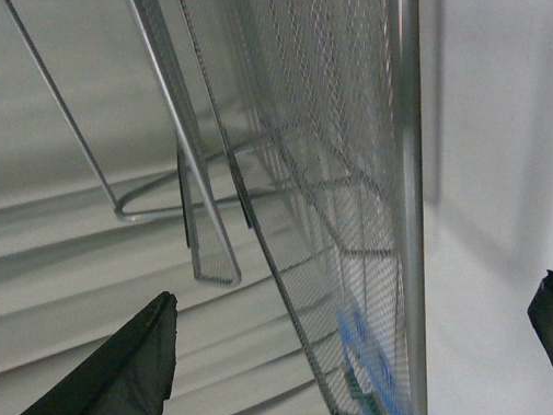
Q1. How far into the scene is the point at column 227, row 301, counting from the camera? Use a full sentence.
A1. The z-distance from the camera to the point at column 227, row 301 is 745 mm.

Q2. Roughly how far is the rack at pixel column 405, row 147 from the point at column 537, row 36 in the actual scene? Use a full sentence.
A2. distance from the rack at pixel column 405, row 147 to the point at column 537, row 36 is roughly 98 mm

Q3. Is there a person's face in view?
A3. No, no face is visible.

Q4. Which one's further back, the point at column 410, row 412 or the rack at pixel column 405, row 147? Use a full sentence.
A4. Of the point at column 410, row 412 and the rack at pixel column 405, row 147, the one farther from the camera is the point at column 410, row 412.

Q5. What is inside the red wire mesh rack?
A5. The mesh rack is silver-grey, not red, and it has something blue and something green in it.

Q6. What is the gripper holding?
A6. Nothing

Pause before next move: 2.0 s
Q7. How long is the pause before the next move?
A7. 2.0 s

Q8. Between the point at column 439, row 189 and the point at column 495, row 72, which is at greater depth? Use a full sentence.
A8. Comparing the point at column 495, row 72 and the point at column 439, row 189, the more distant object is the point at column 439, row 189.

